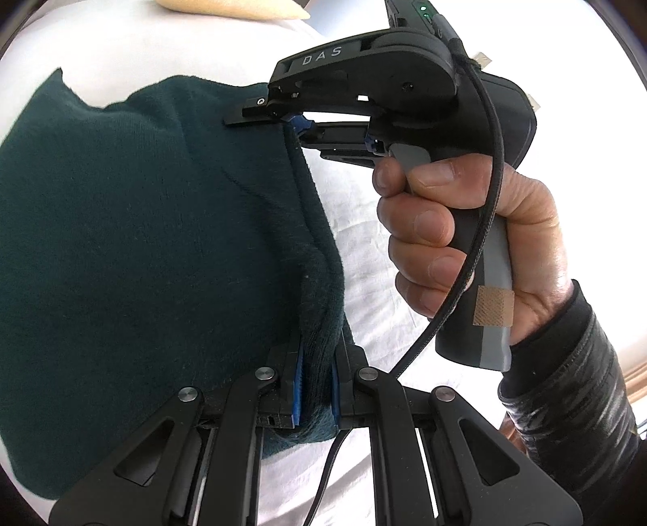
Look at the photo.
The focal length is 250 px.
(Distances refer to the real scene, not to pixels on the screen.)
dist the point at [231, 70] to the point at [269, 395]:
335 millimeters.
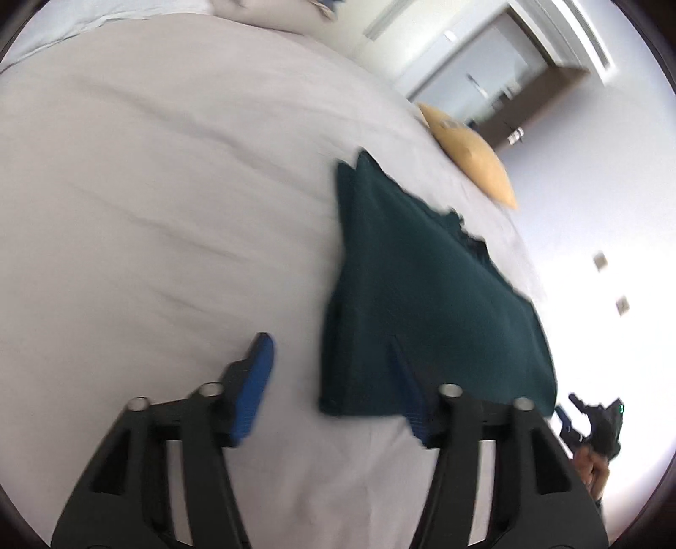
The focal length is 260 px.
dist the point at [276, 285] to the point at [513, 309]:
317 millimeters.
